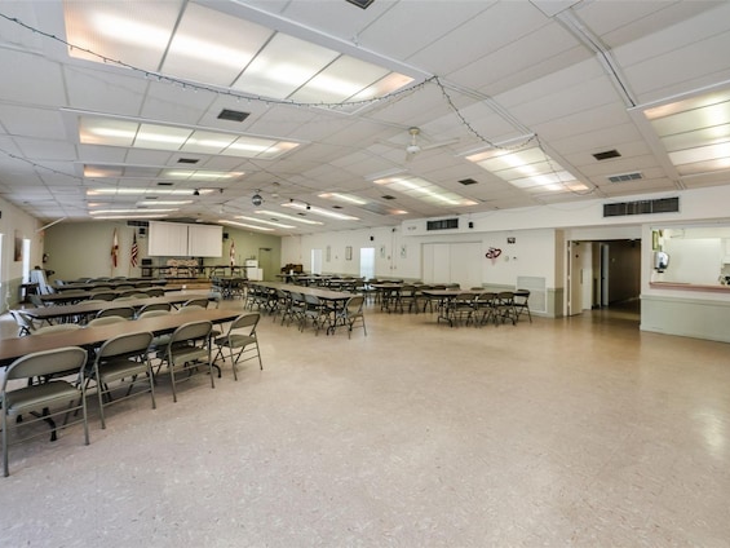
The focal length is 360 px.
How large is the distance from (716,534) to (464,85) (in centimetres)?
410

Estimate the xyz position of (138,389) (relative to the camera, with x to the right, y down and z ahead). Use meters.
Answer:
(-2.49, 1.27, 3.92)

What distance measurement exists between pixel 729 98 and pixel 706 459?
3.87 meters

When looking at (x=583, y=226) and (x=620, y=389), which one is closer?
(x=620, y=389)

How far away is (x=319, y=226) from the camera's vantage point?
55.2ft

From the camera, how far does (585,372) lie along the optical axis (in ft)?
15.5

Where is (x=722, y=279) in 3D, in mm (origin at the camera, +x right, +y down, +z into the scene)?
(7935, 127, 8012)

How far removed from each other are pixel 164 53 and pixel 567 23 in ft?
11.1

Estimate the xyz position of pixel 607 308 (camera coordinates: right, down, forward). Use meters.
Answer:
(7.94, 1.12, 11.79)

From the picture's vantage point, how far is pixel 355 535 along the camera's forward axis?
73.7 inches

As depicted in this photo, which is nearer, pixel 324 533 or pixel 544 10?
pixel 324 533

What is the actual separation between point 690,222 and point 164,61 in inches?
360

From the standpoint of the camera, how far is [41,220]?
13539mm

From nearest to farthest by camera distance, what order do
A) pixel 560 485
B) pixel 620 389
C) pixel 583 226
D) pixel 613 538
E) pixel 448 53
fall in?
pixel 613 538 < pixel 560 485 < pixel 448 53 < pixel 620 389 < pixel 583 226

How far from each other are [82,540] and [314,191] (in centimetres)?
891

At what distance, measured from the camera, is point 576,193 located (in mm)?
7857

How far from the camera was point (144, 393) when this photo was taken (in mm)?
3751

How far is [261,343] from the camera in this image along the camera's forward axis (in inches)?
239

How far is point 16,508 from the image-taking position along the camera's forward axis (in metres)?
2.05

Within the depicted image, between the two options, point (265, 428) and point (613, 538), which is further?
point (265, 428)

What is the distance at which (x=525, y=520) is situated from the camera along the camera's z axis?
2.01m

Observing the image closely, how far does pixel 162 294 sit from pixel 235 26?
686cm

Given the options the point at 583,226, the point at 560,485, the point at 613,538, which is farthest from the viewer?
the point at 583,226
